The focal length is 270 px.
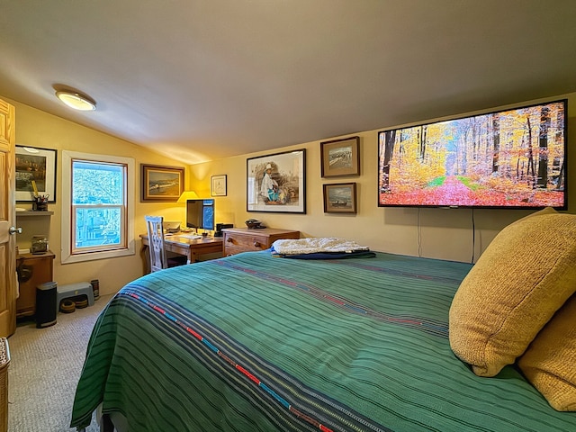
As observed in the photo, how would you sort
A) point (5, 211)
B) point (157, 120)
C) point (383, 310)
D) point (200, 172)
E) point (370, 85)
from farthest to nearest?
1. point (200, 172)
2. point (157, 120)
3. point (5, 211)
4. point (370, 85)
5. point (383, 310)

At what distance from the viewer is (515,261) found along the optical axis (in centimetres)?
67

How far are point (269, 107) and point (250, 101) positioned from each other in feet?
0.58

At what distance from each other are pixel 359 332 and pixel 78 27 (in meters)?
2.50

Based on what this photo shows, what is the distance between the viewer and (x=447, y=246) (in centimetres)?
214

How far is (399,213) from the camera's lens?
7.79 ft

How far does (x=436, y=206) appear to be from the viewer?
196cm

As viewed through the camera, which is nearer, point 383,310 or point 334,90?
point 383,310

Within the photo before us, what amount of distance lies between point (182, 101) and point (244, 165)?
129 centimetres

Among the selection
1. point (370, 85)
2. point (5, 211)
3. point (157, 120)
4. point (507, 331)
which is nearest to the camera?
point (507, 331)

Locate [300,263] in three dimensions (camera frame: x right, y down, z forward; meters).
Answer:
(0.08, 0.32, 1.86)

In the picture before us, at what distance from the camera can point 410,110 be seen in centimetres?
214

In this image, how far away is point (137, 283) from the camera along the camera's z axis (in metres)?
1.44

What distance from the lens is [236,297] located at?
46.5 inches

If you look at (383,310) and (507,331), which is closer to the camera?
(507,331)

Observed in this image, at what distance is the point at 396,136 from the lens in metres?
2.10

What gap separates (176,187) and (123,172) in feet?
2.59

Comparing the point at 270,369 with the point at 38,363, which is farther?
the point at 38,363

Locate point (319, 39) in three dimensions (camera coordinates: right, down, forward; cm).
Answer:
(19, -106, 163)

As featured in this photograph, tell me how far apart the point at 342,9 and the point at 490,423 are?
1.72 m

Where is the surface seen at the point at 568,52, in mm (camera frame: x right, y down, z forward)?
(1461, -852, 1422)

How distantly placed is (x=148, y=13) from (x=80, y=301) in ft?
10.7

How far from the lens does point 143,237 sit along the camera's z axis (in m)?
4.05
